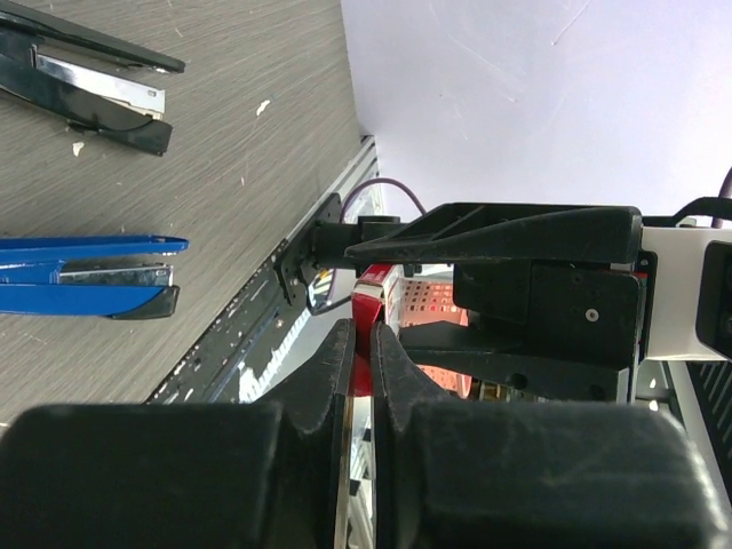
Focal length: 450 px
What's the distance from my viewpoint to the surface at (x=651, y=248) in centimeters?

19.1

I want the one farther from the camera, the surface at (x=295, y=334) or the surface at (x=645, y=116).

surface at (x=645, y=116)

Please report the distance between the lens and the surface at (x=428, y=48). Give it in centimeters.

71.3

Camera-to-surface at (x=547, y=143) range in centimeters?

76.3

